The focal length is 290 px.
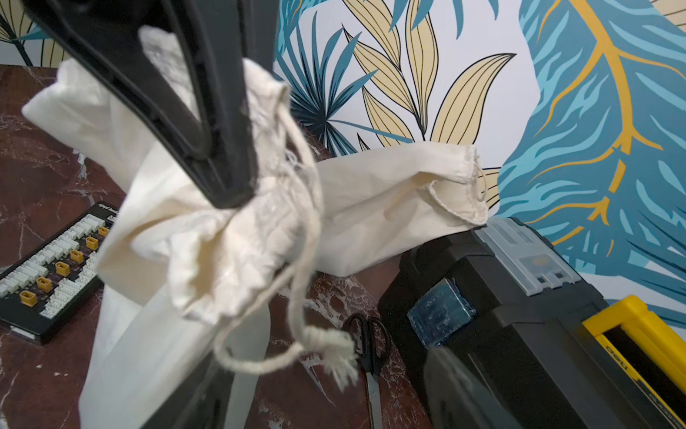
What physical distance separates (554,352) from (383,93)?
478mm

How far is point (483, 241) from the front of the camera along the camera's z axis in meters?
0.34

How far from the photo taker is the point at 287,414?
31.1 centimetres

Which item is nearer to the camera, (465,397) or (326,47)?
(465,397)

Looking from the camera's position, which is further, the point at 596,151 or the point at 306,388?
the point at 596,151

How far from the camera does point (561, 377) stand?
265mm

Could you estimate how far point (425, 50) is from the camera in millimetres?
523

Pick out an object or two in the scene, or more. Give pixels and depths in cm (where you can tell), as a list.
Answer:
- drawstring (315, 219): 6.7 cm
- frayed knot (331, 346)

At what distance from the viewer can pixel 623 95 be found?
39.4cm

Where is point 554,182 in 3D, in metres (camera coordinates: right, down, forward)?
(0.322, -0.048, 0.463)

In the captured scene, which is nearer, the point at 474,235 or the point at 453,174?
the point at 453,174

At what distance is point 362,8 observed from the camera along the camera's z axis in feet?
1.88

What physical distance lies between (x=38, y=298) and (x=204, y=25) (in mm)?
345

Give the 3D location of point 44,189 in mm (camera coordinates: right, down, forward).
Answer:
(-368, -29, 340)

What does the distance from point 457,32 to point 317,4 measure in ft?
1.08

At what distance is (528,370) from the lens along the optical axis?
278 mm

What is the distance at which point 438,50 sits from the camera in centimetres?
50.9

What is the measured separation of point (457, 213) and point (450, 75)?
0.973ft
